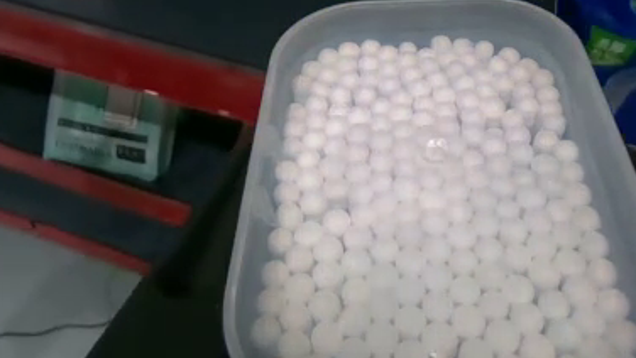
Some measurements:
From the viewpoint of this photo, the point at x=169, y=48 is 39.9 cm away.
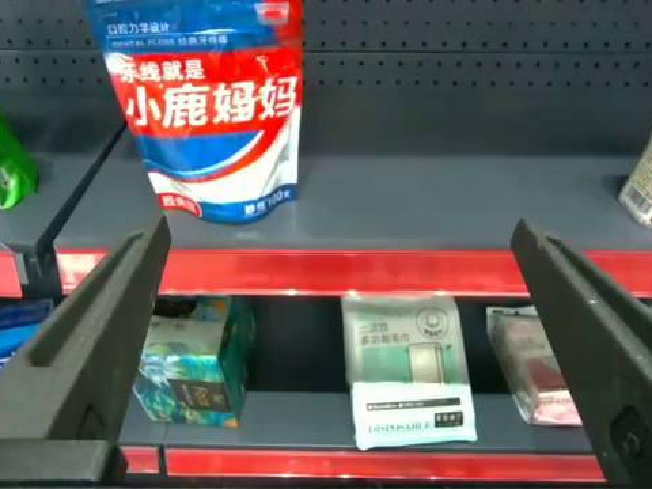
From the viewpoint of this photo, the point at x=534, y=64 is 58.3 cm away.
